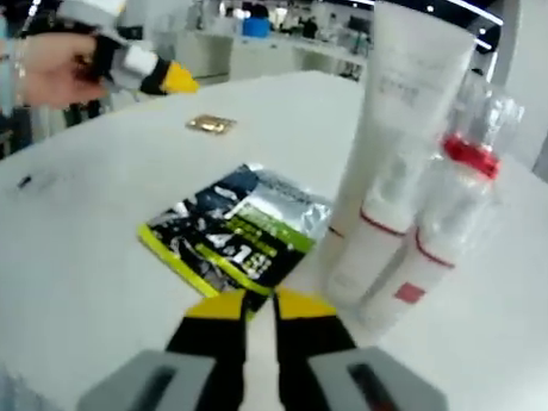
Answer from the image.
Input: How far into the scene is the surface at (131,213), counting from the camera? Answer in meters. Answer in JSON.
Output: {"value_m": 0.205}
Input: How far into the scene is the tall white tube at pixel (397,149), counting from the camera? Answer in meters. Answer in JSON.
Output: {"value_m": 0.106}
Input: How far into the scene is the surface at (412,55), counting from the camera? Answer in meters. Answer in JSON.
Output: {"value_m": 0.096}
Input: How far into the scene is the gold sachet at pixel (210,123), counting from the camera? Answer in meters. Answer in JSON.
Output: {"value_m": 0.373}
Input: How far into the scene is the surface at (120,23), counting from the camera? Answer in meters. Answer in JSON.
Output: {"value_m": 2.857}
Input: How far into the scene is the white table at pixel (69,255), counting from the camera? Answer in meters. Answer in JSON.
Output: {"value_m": 0.154}
